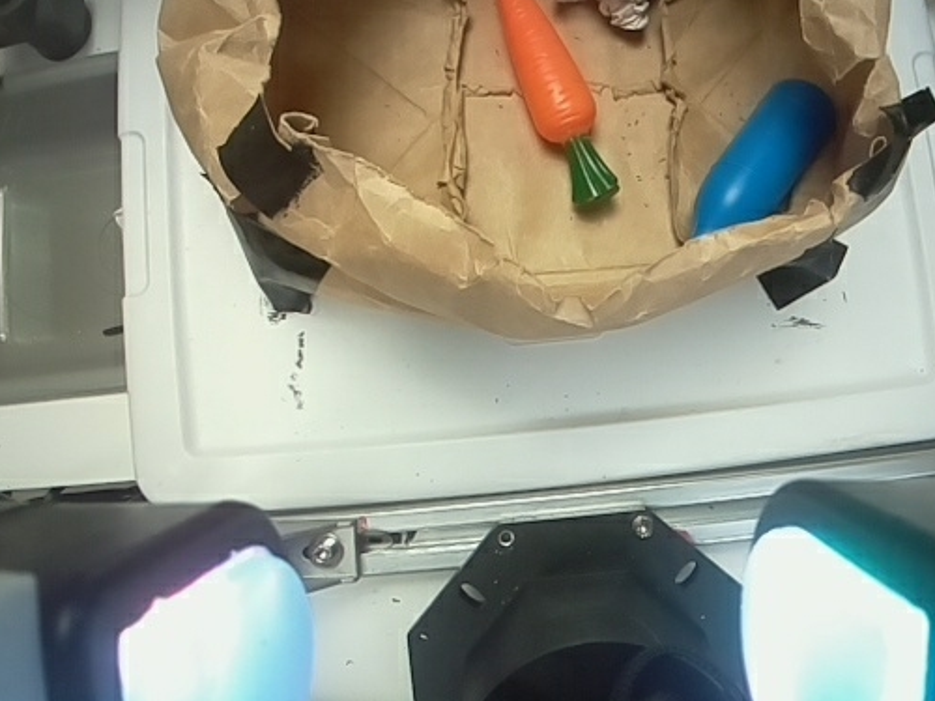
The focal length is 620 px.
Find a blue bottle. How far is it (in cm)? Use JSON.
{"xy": [750, 182], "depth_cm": 26.0}
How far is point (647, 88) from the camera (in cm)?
29.8
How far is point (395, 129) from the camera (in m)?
0.30
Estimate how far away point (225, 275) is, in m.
0.29
